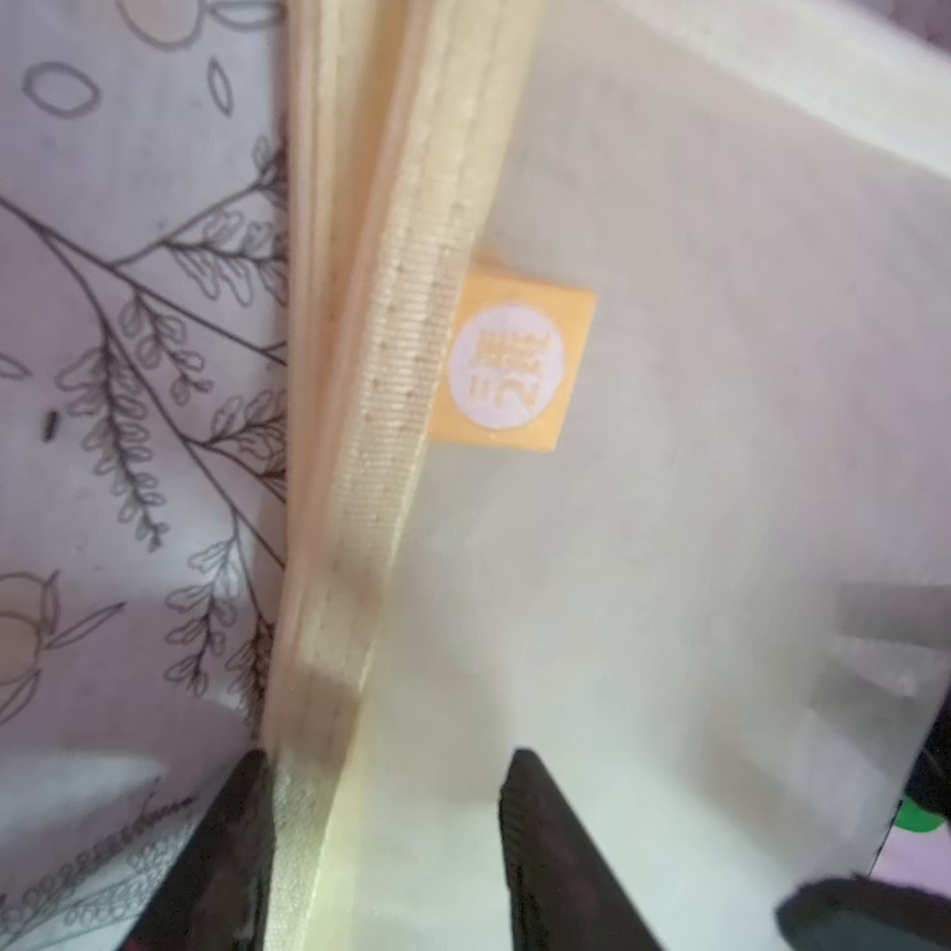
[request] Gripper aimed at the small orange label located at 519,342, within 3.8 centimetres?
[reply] no
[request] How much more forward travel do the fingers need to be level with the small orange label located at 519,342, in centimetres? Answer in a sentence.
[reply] Projected onto the approach axis, the distance from the fingertips to the small orange label located at 519,342 comes to 1.7 centimetres.
